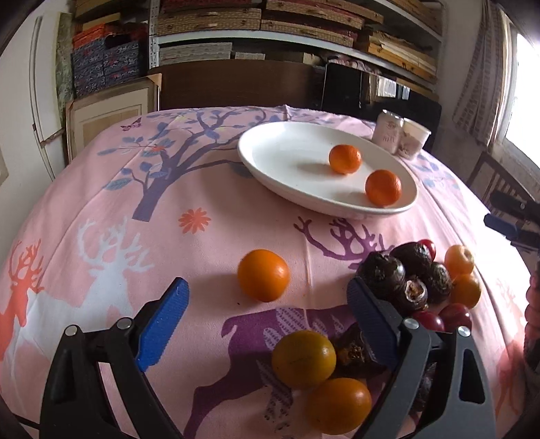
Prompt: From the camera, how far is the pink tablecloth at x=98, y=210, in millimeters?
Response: The pink tablecloth at x=98, y=210 sits 187mm from the camera.

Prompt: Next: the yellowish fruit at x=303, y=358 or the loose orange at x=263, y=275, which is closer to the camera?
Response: Looking at the yellowish fruit at x=303, y=358 and the loose orange at x=263, y=275, what sits nearer the lens is the yellowish fruit.

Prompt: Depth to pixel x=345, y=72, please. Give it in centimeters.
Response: Pixel x=345, y=72 has a depth from the camera of 87.1cm.

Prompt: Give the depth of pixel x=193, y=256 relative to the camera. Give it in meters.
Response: The depth of pixel x=193, y=256 is 0.168m.

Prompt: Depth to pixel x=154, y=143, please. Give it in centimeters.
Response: In camera coordinates, pixel x=154, y=143 has a depth of 32.8cm.

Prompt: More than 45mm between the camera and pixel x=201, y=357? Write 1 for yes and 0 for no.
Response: 1

